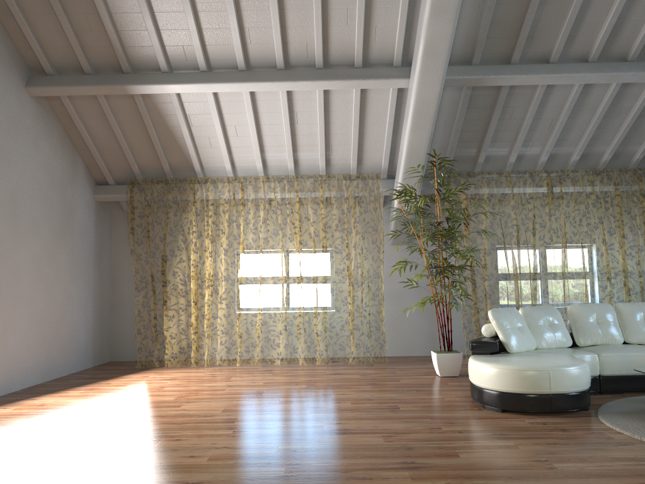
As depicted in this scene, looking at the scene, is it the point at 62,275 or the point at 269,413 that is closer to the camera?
the point at 269,413

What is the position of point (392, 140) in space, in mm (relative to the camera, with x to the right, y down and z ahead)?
(907, -1317, 7279)

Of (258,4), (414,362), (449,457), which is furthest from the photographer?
(414,362)

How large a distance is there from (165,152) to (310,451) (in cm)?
513

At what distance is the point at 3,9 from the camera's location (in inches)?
219

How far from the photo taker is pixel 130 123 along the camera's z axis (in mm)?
6952

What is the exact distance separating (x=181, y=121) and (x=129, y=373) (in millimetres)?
3191

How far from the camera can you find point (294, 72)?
613 centimetres

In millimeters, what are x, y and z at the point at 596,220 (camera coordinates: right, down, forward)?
(5576, -430, 11380)

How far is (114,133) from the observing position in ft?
23.0

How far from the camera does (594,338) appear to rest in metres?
5.44

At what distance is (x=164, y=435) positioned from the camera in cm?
386

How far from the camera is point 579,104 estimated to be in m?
6.75

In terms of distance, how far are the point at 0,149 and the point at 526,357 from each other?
17.7 ft

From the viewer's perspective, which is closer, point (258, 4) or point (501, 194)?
point (258, 4)

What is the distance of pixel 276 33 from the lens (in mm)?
5767

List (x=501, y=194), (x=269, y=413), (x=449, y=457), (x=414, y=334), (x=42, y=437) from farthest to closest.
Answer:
(x=501, y=194) → (x=414, y=334) → (x=269, y=413) → (x=42, y=437) → (x=449, y=457)

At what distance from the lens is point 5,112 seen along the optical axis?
572cm

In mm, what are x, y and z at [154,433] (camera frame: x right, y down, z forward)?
(-1176, 1344, 3913)

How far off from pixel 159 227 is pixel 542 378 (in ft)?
47.4

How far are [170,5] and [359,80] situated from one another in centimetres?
207

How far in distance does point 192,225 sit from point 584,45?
41.2 feet

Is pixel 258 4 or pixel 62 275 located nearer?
pixel 258 4
